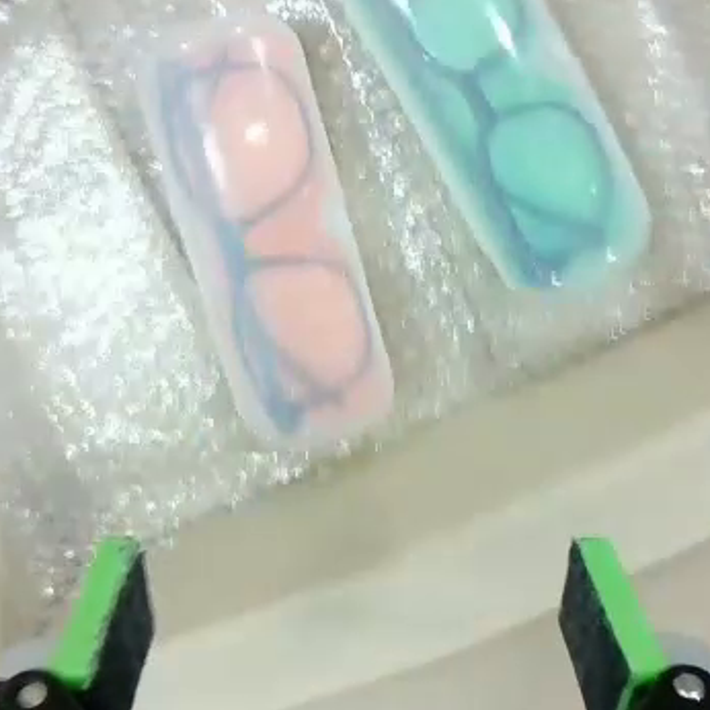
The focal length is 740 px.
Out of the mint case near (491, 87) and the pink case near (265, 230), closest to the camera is the mint case.
